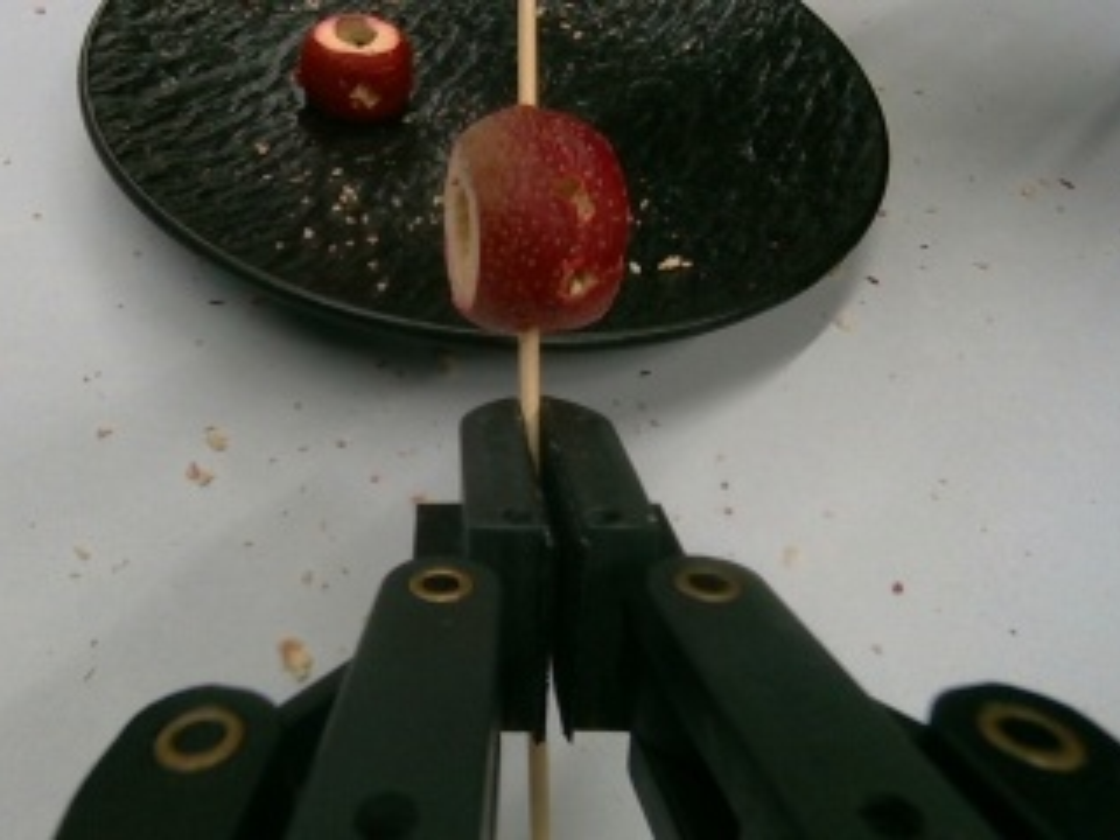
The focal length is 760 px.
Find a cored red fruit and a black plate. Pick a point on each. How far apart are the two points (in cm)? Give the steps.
Cored red fruit: at (537, 211), depth ≈ 7.9 cm
Black plate: at (722, 89), depth ≈ 21.9 cm
Difference across the image ≈ 10.2 cm
Depth difference = 21.9 - 7.9 = 14.0 cm
Total distance = sqrt(difference across the image^2 + depth difference^2) = sqrt(10.2^2 + 14.0^2) = 17.3 cm
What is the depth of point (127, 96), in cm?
18.1
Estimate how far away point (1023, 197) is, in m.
0.223
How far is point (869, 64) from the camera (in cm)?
26.1
